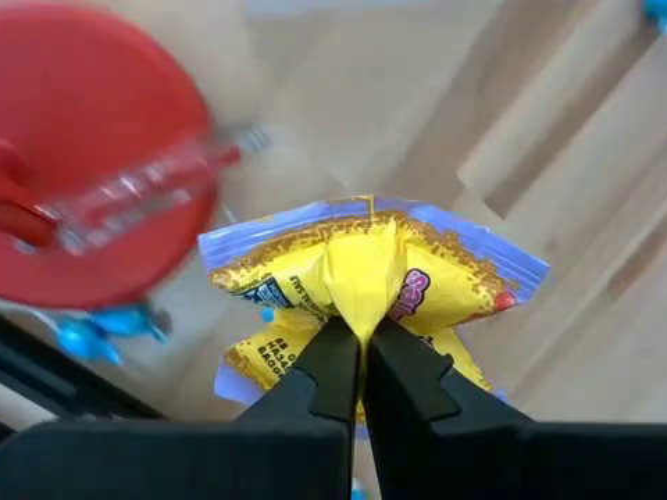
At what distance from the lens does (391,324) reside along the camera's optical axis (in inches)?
3.76

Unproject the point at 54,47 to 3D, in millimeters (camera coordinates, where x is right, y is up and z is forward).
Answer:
(-125, 91, 198)

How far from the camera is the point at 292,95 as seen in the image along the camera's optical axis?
24.1cm

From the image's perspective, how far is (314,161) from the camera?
0.250 m

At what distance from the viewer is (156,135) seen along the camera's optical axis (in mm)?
211

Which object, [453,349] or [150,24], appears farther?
[150,24]

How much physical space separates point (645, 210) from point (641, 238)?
0.060 feet

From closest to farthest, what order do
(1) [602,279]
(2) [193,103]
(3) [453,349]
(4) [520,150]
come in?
(3) [453,349]
(2) [193,103]
(4) [520,150]
(1) [602,279]

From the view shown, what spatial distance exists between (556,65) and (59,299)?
11.78 inches

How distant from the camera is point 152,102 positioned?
21.1 cm

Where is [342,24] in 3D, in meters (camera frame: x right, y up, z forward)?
(0.005, 0.119, 0.238)

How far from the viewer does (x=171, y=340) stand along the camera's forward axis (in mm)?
255

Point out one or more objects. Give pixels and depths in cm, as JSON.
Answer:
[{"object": "wrapper", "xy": [363, 300], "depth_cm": 9.3}, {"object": "yellow square candy packet", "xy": [368, 271], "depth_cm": 9.8}]

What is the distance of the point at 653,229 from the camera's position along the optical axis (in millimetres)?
299

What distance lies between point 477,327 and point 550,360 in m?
0.063

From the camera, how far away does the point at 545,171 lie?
0.276 m

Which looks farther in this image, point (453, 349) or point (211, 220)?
point (211, 220)

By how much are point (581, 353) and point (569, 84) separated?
176 millimetres
